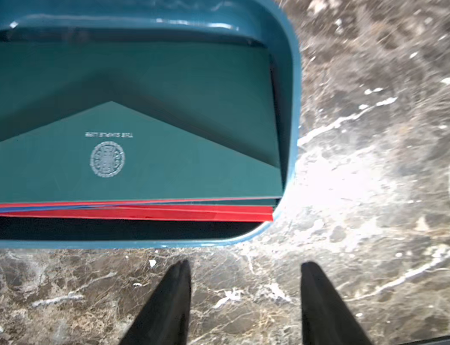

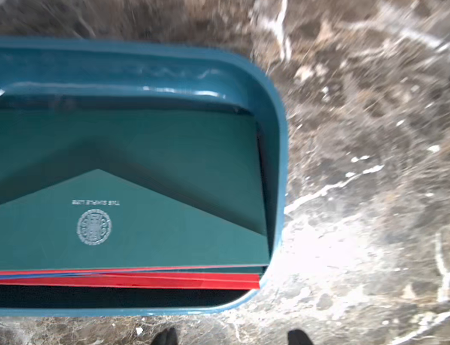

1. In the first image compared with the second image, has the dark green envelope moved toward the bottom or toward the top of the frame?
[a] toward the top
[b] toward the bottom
a
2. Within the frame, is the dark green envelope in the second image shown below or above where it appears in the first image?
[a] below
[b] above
a
